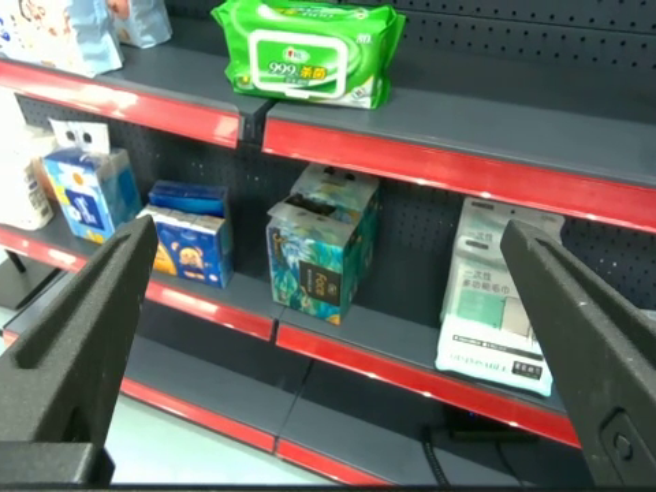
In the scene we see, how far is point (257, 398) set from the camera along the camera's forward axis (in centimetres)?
102.0

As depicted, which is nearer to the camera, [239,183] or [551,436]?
[551,436]

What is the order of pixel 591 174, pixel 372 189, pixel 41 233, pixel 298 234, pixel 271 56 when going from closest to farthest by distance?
pixel 591 174
pixel 271 56
pixel 298 234
pixel 372 189
pixel 41 233

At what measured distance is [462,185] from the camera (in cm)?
48.3

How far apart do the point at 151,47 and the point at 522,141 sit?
0.54 m

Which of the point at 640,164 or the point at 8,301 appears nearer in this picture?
the point at 640,164

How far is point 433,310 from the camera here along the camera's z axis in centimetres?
81.1

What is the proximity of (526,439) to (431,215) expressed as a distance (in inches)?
22.27

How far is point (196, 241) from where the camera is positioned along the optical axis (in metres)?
0.75

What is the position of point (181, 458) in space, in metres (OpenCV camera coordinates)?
(-0.333, 0.484, 0.999)

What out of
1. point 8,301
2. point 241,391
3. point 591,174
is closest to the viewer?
point 591,174

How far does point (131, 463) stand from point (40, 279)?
68.4 centimetres

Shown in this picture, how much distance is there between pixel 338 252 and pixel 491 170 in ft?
0.85

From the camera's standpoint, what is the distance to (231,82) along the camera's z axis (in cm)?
55.7

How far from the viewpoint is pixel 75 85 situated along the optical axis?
57.5 centimetres

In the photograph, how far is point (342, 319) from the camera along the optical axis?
2.534 ft

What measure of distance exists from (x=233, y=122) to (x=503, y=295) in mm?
495

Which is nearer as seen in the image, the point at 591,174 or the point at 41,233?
the point at 591,174

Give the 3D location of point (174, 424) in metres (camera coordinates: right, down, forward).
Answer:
(-0.365, 0.425, 1.046)

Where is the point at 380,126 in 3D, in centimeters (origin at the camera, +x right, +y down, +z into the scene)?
(5.8, -13.2, 50.5)

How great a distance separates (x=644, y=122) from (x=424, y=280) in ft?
1.38

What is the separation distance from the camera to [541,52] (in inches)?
25.62

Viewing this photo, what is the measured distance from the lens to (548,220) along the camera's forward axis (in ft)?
2.45
